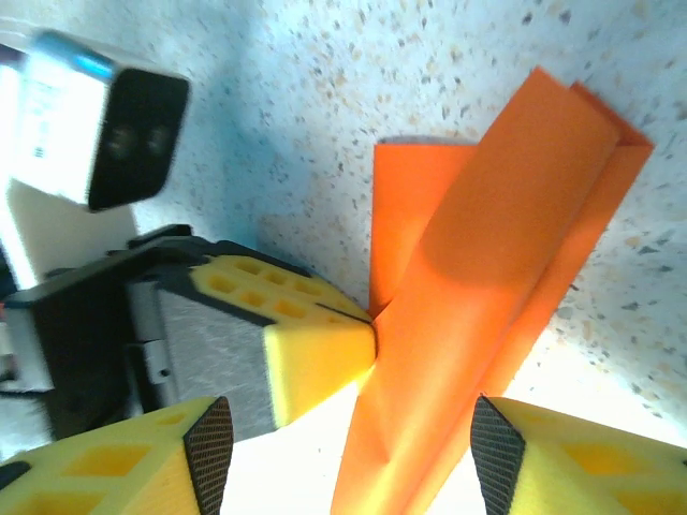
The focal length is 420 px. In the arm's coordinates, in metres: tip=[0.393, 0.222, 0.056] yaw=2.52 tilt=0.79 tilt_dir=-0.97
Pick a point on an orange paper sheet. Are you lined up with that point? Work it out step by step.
Orange paper sheet: pixel (476, 283)
Where the gripper would land if it went straight down: (429, 369)
Error right in the image ≈ 0.012 m
Error up in the image ≈ 0.026 m
Image right, in the arm's axes = (cos(yaw), sin(yaw)) = (cos(2.52), sin(2.52)) = (-0.813, 0.582)
Image up, in the arm's axes = (-sin(yaw), cos(yaw)) = (-0.582, -0.813)
Move = error right × image right + error up × image up = 0.012 × (-0.813, 0.582) + 0.026 × (-0.582, -0.813) = (-0.025, -0.014) m
Target = tip + move = (0.393, 0.222) + (-0.025, -0.014) = (0.368, 0.208) m
Length of the move = √((-0.025)² + (-0.014)²) = 0.029 m
Lined up (within 0.02 m)? 0.029 ≥ 0.02, so no
